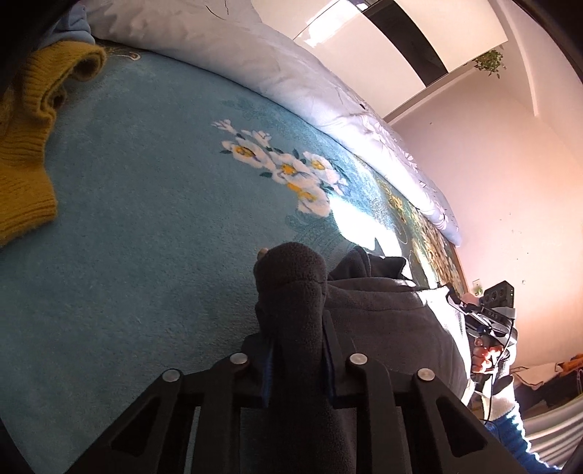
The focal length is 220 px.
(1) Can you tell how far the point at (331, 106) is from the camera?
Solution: Along the camera's viewing axis, the point at (331, 106) is 14.7 in out.
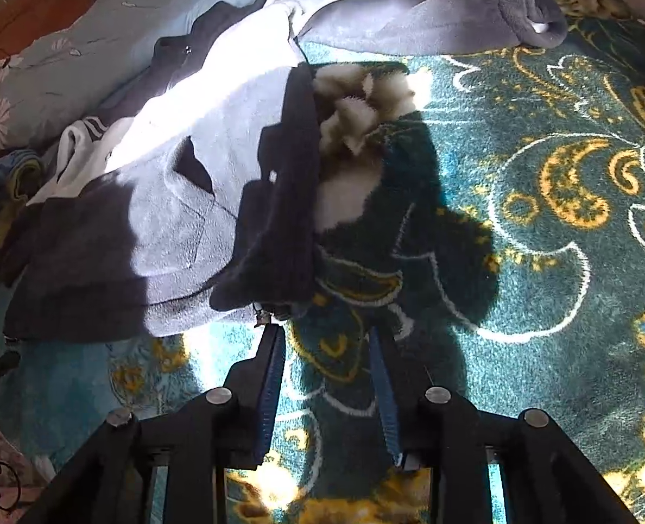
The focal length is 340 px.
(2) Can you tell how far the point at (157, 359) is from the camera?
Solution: Along the camera's viewing axis, the point at (157, 359) is 7.2 in out.
